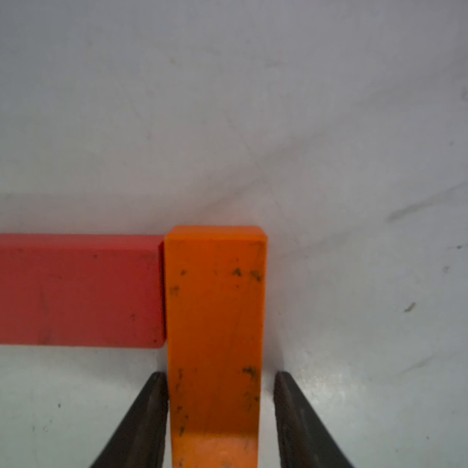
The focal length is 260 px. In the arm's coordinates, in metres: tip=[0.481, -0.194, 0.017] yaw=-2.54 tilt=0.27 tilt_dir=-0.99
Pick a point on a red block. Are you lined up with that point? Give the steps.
Red block: at (59, 290)
Where the gripper would land: (215, 384)
Offset right in the picture ≈ -0.042 m
Offset up in the picture ≈ 0.042 m
Picture right, in the arm's axes = (cos(yaw), sin(yaw)) = (cos(-2.54), sin(-2.54)) = (-0.824, -0.566)
Picture up, in the arm's axes = (-sin(yaw), cos(yaw)) = (0.566, -0.824)
Move = offset right × picture right + offset up × picture up = -0.042 × (-0.824, -0.566) + 0.042 × (0.566, -0.824) = (0.058, -0.011) m
Goal = tip + move = (0.481, -0.194) + (0.058, -0.011) = (0.539, -0.205) m
Length of the move = √(0.058² + (-0.011)²) = 0.059 m
Lined up (within 0.02 m)? 0.059 ≥ 0.02, so no
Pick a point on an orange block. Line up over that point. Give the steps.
Orange block: at (215, 325)
Where the gripper would land: (215, 384)
Offset right in the picture ≈ 0.000 m
Offset up in the picture ≈ 0.032 m
Picture right, in the arm's axes = (cos(yaw), sin(yaw)) = (cos(-2.54), sin(-2.54)) = (-0.824, -0.566)
Picture up, in the arm's axes = (-sin(yaw), cos(yaw)) = (0.566, -0.824)
Move = offset right × picture right + offset up × picture up = 0.000 × (-0.824, -0.566) + 0.032 × (0.566, -0.824) = (0.018, -0.026) m
Goal = tip + move = (0.481, -0.194) + (0.018, -0.026) = (0.499, -0.220) m
Length of the move = √(0.018² + (-0.026)²) = 0.032 m
Lined up before moving (within 0.02 m)? 0.032 ≥ 0.02, so no
